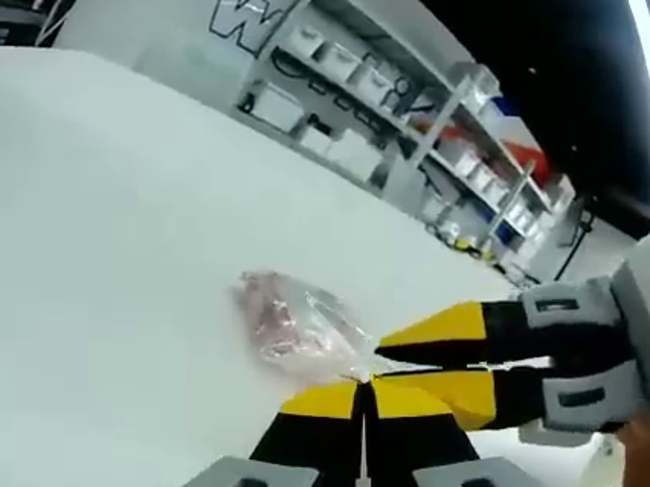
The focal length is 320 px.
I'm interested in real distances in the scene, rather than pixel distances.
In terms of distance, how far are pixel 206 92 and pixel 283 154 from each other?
293.7cm

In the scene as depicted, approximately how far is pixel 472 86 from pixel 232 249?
4328 millimetres

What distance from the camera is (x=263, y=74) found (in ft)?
11.04

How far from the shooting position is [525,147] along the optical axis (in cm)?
438.8

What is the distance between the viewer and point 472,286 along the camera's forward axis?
0.70 metres

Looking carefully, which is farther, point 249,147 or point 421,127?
point 421,127

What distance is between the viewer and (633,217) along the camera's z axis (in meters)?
3.84

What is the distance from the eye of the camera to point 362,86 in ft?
10.26

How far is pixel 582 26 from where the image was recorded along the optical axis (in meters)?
1.93

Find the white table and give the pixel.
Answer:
(52, 225)

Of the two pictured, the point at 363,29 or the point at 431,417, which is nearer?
the point at 431,417

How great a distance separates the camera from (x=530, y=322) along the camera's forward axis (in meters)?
0.11

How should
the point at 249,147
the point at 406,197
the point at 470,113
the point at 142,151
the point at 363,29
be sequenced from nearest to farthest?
the point at 142,151, the point at 249,147, the point at 406,197, the point at 363,29, the point at 470,113

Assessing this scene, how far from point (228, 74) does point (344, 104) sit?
152.9cm

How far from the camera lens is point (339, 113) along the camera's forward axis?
154.82 inches

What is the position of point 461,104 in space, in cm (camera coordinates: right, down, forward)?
(170.5, -178.6, 357.3)

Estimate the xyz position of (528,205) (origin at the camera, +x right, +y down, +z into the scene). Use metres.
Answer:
(3.452, -0.651, 4.675)

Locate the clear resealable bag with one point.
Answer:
(295,327)

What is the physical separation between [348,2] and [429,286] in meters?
3.08
